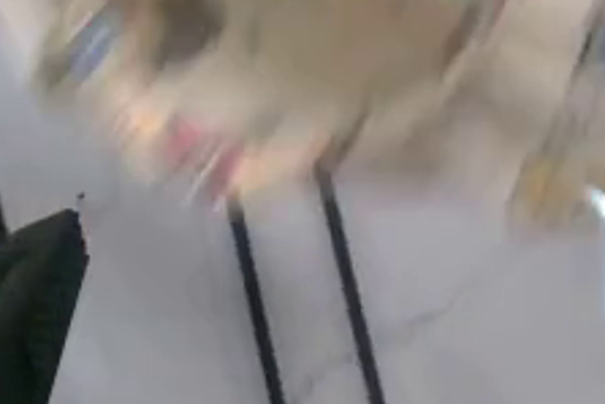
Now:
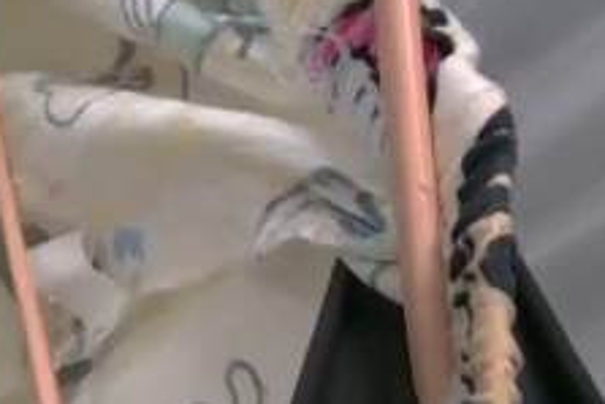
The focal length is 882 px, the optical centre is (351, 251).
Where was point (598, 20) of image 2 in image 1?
out of view
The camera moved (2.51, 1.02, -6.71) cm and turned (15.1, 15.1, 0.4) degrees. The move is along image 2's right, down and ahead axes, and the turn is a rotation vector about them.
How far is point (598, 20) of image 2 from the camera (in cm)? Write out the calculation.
Match in image 1: out of view, so can't triangulate
Depth ~ 125.8 cm
